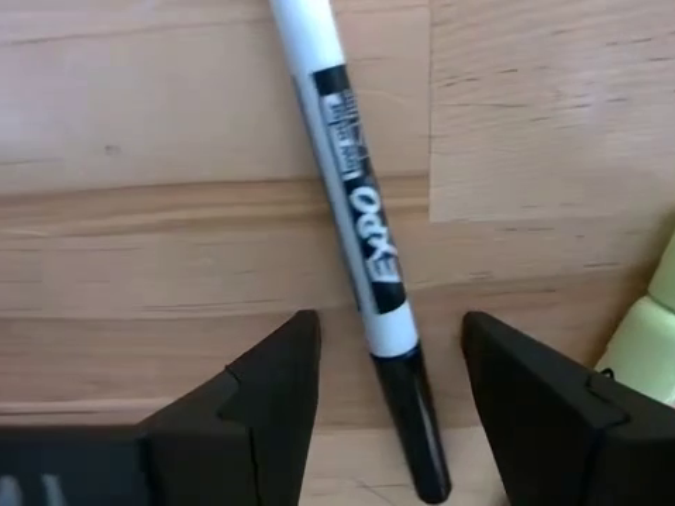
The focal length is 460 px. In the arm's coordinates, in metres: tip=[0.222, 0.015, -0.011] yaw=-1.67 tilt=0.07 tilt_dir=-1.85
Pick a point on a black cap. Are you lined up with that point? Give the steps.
Black cap: at (413, 422)
Going straight down, the gripper lands at: (403, 336)
Error right in the picture ≈ 0.001 m
Error up in the picture ≈ -0.015 m
Picture right, in the arm's axes = (cos(yaw), sin(yaw)) = (cos(-1.67), sin(-1.67)) = (-0.099, -0.995)
Picture up, in the arm's axes = (-sin(yaw), cos(yaw)) = (0.995, -0.099)
Move = error right · picture right + error up · picture up = 0.001 · (-0.099, -0.995) + (-0.015) · (0.995, -0.099) = (-0.015, 0.000) m
Goal = tip + move = (0.222, 0.015) + (-0.015, 0.000) = (0.207, 0.015) m
Length of the move = √((-0.015)² + 0.000²) = 0.015 m
Lined up (within 0.02 m)? 0.015 < 0.02, so yes
